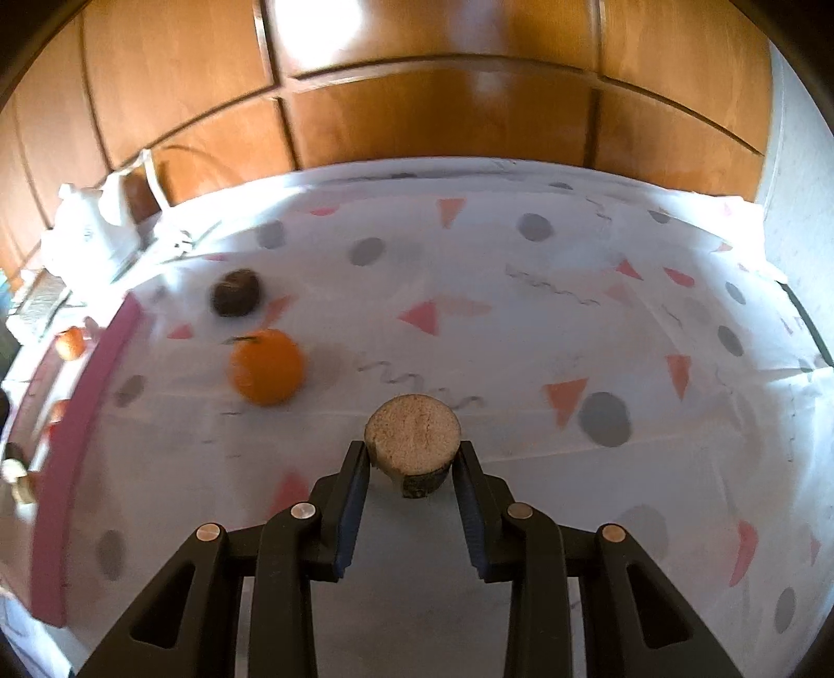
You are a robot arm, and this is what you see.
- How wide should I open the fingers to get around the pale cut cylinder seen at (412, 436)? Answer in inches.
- 1.3 inches
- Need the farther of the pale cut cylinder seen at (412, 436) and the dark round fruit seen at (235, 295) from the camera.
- the dark round fruit
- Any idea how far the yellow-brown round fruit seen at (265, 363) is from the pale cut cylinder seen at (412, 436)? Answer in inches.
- 3.3 inches
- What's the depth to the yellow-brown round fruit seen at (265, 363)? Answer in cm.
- 14.4 centimeters
